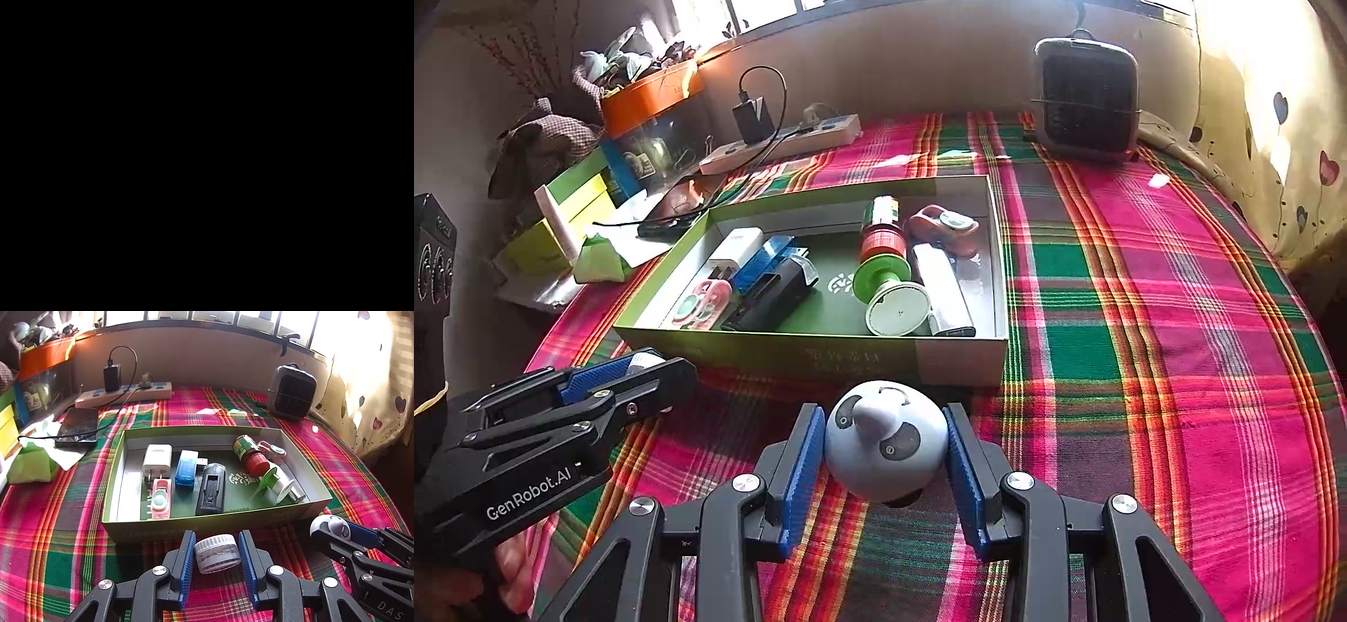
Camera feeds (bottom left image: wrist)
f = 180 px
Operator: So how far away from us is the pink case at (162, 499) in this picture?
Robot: 0.161 metres or so.
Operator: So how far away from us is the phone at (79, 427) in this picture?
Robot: 0.237 metres or so.
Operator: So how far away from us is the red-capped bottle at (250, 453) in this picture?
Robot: 0.225 metres or so.
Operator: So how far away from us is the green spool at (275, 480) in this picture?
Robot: 0.202 metres or so.
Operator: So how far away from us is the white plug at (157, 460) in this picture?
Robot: 0.200 metres or so.
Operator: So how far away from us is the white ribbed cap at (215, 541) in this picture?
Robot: 0.104 metres or so.
